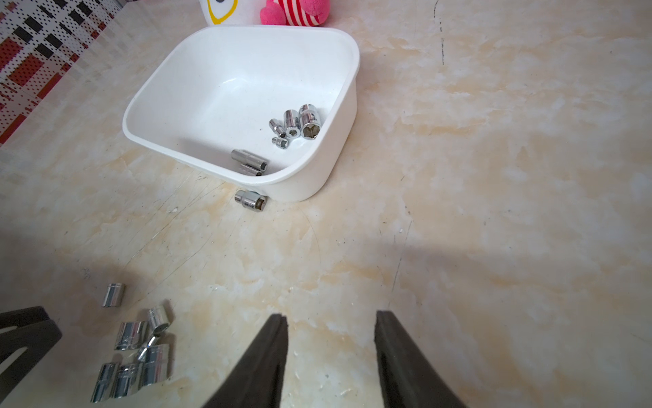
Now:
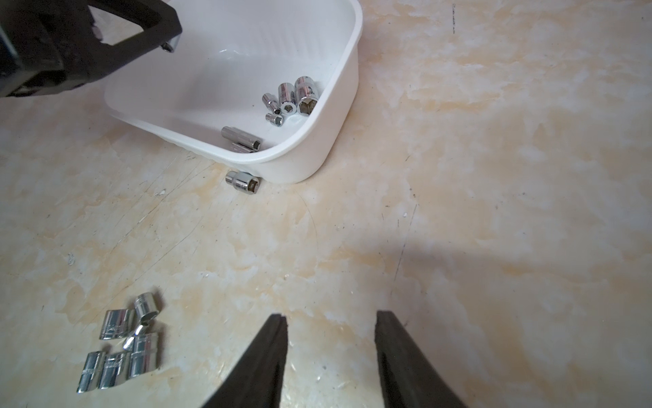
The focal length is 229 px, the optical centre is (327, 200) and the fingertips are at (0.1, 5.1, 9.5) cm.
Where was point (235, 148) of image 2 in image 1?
[244, 169]
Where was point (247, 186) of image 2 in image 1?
[254, 204]
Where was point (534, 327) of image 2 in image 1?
[522, 335]
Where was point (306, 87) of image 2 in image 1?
[310, 114]
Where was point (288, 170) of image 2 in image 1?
[293, 190]
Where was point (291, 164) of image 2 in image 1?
[296, 184]
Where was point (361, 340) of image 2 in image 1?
[362, 349]
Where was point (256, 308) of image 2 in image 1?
[262, 320]
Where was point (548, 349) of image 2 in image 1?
[535, 356]
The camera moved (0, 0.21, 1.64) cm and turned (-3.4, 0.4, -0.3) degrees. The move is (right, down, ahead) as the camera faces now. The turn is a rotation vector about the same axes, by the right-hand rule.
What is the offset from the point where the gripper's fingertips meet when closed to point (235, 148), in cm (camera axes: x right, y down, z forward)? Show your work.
Same point in image 1: (244, 169)
Lens distortion: small
With the camera's turn undone = (244, 169) rotated by (3.4, -0.4, 0.3) degrees = (242, 154)
Parallax in x = 242 − 235 = 7 px, too small to triangulate
Depth ≈ 24.1 cm
Right of the camera ≈ -9.7 cm
Down from the camera ≈ -5.2 cm
Offset = (right, down, depth) − fingertips = (-9.7, -5.2, 24.1) − (0.1, 5.1, 9.5) = (-9.8, -10.3, 14.6) cm
Between the fingers? no
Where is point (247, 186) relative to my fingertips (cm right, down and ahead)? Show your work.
Same point in image 1: (254, 204)
Lens distortion: small
With the camera's turn undone = (254, 204) rotated by (3.4, -0.4, 0.3) degrees = (252, 190)
Parallax in x = 252 − 247 = 5 px, too small to triangulate
Depth ≈ 21.1 cm
Right of the camera = (x − centre x) × depth / focal length = (247 − 327) × 21.1 / 229 = -7.4 cm
Down from the camera = (y − centre y) × depth / focal length = (186 − 200) × 21.1 / 229 = -1.3 cm
Offset = (right, down, depth) − fingertips = (-7.4, -1.3, 21.1) − (0.1, 5.1, 9.5) = (-7.5, -6.4, 11.6) cm
Between the fingers? no
